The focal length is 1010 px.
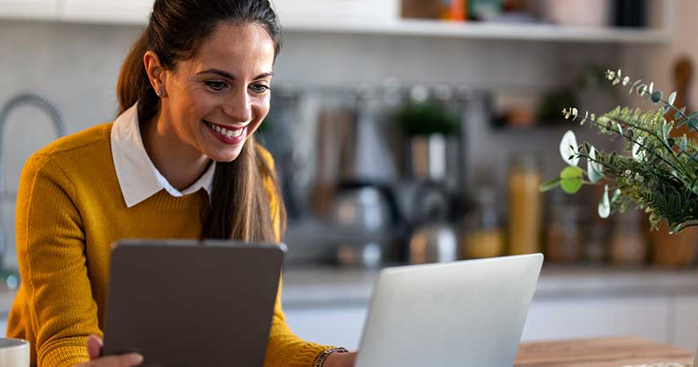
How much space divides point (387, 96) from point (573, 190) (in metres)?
1.78

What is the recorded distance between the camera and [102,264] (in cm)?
157

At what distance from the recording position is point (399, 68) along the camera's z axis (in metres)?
3.26

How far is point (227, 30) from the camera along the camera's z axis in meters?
1.52

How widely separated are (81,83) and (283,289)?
0.97m

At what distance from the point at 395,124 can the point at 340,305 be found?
82cm

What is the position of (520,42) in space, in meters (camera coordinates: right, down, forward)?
(0.57, -0.47, 3.38)

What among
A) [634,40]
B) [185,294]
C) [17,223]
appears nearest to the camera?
[185,294]

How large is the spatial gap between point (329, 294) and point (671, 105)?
54.6 inches

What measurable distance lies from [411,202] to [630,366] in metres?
1.79

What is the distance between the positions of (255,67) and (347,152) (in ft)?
5.46

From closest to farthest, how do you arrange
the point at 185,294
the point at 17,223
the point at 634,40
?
the point at 185,294 → the point at 17,223 → the point at 634,40

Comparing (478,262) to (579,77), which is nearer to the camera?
(478,262)

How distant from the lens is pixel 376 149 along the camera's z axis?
3.18m

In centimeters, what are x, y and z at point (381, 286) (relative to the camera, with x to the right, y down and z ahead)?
(3, 11, 107)

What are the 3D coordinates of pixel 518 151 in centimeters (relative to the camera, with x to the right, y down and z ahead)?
(58, -11, 342)

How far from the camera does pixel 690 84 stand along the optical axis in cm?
306

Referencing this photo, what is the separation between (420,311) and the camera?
113 cm

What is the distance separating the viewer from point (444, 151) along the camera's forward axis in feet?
10.6

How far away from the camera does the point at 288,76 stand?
10.4ft

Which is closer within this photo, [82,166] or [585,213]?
[82,166]

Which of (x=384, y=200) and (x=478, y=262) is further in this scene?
(x=384, y=200)

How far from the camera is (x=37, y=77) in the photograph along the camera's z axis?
2.97m
